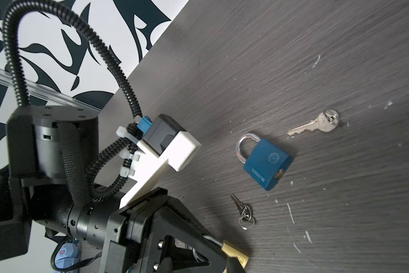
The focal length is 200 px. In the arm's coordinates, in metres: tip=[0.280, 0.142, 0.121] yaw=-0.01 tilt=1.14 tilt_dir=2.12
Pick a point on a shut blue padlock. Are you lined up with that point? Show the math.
Shut blue padlock: at (266, 163)
Where the gripper would land if it went straight down: (299, 258)
Error right in the image ≈ -0.008 m
Error up in the image ≈ 0.077 m
Image right, in the arm's axes = (cos(yaw), sin(yaw)) = (cos(-0.01), sin(-0.01)) = (1.000, -0.010)
Image up, in the arm's axes = (-sin(yaw), cos(yaw)) = (0.010, 1.000)
Move = error right × image right + error up × image up = -0.008 × (1.000, -0.010) + 0.077 × (0.010, 1.000) = (-0.007, 0.077) m
Target = tip + move = (0.280, 0.142) + (-0.007, 0.077) = (0.273, 0.219) m
Length of the move = √((-0.007)² + 0.077²) = 0.077 m
Lined up (within 0.02 m)? 0.077 ≥ 0.02, so no
